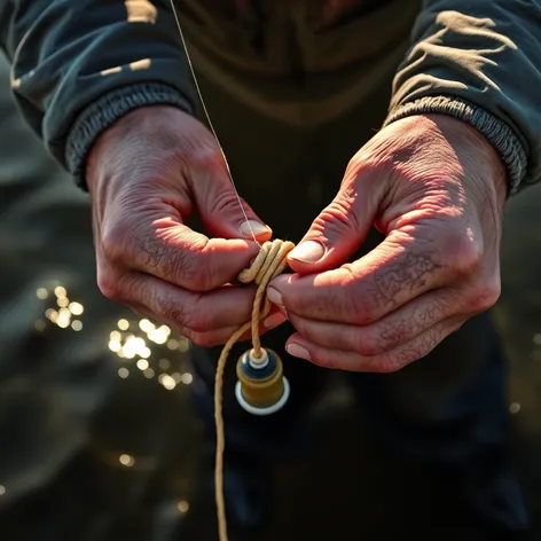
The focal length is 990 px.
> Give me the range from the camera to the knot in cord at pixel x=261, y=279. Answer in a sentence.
It's roughly 51.6cm from the lens.
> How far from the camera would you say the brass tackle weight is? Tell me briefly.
Looks like 59.6cm.
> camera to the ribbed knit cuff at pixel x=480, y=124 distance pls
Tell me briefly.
Looks like 54.3cm.
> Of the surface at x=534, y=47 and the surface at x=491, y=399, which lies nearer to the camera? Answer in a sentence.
I'd say the surface at x=534, y=47.
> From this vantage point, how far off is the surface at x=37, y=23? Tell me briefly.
Depth: 61.2cm.
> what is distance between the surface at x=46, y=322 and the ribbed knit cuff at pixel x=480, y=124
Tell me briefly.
Roughly 42.4cm in a straight line.
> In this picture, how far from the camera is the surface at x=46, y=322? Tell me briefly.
81.6cm from the camera.
